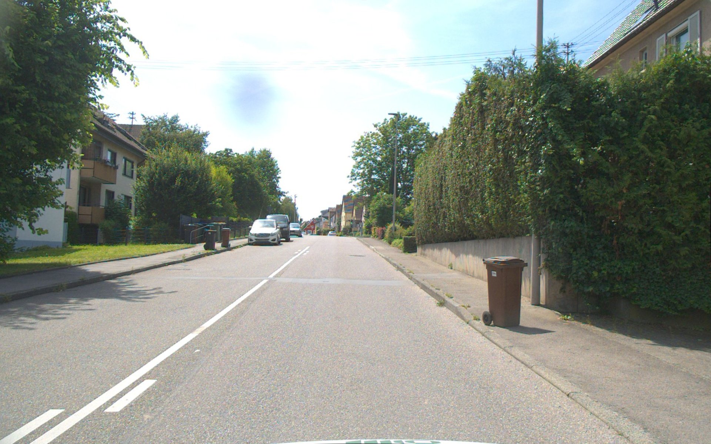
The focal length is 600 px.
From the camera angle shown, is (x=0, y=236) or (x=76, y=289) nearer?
(x=76, y=289)

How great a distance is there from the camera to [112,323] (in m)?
8.51

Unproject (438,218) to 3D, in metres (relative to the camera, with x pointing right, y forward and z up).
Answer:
(2.59, 20.11, 0.00)

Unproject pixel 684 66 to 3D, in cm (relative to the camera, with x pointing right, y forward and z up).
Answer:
(497, 920, 224)

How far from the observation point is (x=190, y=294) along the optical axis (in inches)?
473

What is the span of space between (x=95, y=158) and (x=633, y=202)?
33565 millimetres

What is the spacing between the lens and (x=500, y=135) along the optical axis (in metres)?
11.1

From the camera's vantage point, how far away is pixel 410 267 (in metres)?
18.9

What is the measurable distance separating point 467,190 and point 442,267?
413cm

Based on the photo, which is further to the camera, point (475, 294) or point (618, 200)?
point (475, 294)

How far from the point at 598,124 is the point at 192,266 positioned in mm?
13564

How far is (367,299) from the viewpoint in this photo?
11.8 m

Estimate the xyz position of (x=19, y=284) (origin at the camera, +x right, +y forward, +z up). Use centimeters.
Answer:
(-695, 1217, -129)

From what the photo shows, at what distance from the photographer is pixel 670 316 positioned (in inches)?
378

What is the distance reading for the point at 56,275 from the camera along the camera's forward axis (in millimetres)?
14273

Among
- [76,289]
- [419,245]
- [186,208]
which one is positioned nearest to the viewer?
[76,289]

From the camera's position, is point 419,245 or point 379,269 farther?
point 419,245

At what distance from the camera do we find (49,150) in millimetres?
16261

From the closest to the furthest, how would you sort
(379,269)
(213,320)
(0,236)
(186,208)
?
1. (213,320)
2. (0,236)
3. (379,269)
4. (186,208)

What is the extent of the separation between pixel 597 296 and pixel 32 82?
13589 millimetres

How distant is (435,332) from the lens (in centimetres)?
841

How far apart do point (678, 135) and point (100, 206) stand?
123 ft

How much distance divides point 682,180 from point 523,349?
4.36 m
